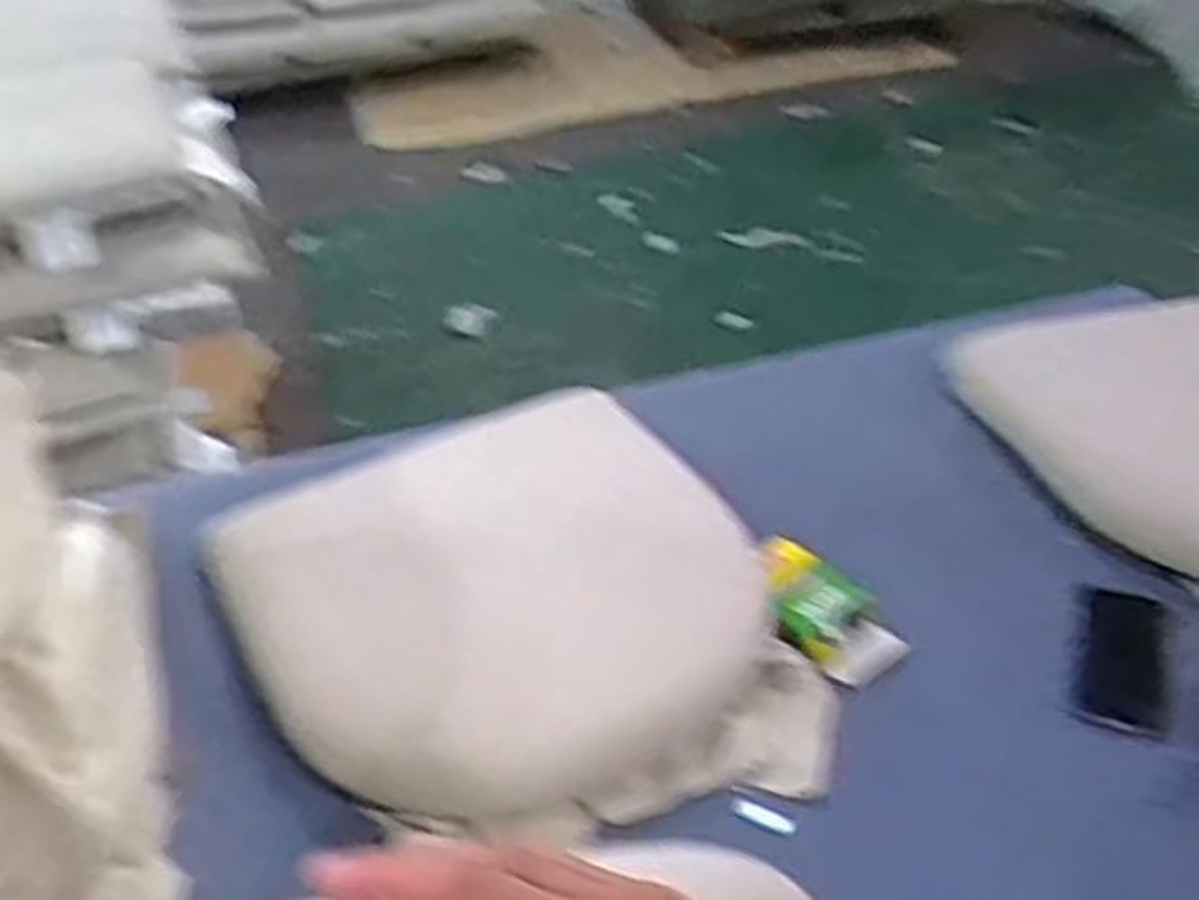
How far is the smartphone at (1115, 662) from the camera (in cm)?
99.9
